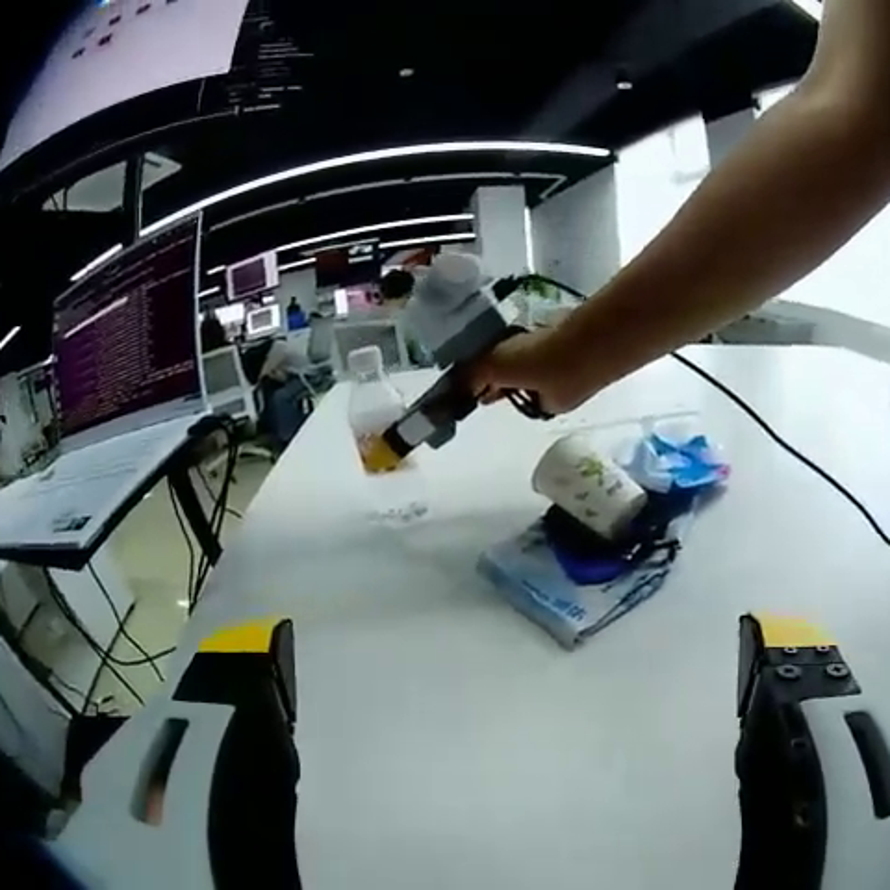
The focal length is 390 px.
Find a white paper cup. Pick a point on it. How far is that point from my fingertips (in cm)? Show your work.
Where the fingertips would meet: pixel (495, 609), depth ≈ 12.4 cm
White paper cup: pixel (573, 477), depth ≈ 32.3 cm
Ahead = object depth - fingertip depth = 32.3 - 12.4 = 19.9 cm
Right of the fingertips ≈ 6.1 cm
Down from the fingertips ≈ -3.5 cm
Straight-line distance = sqrt(ahead^2 + right^2 + down^2) = sqrt(19.9^2 + 6.1^2 + (-3.5)^2) = 21.1 cm
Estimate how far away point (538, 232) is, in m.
5.775
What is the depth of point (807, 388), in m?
0.758
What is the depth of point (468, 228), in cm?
547.8
